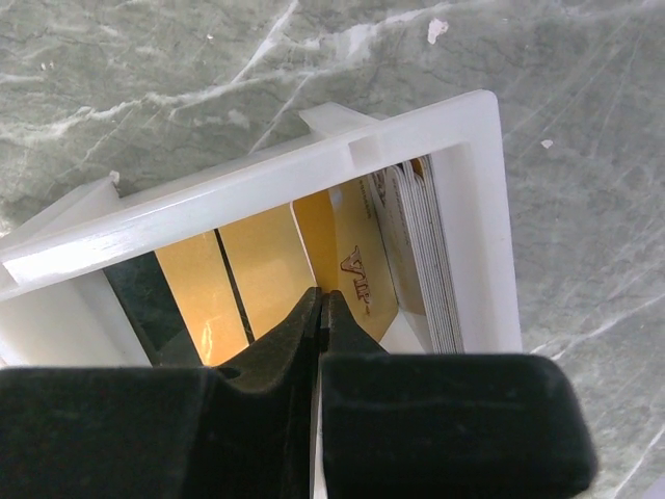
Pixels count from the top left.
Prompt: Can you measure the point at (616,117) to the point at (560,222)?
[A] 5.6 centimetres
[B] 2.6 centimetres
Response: [A] 5.6 centimetres

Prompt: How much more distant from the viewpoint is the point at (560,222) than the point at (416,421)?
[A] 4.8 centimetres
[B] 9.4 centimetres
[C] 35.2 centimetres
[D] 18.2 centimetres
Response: [D] 18.2 centimetres

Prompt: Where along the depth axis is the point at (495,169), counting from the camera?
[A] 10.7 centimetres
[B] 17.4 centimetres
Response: [A] 10.7 centimetres

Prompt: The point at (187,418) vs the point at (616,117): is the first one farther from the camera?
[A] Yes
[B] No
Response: [B] No

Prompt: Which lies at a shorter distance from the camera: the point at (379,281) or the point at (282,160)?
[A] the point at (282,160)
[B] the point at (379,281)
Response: [A] the point at (282,160)

